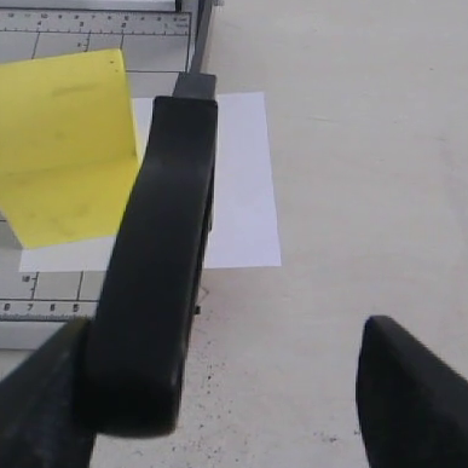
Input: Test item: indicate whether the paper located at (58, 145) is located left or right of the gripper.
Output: left
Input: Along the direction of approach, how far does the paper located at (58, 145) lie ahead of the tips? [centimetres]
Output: approximately 13.0 centimetres
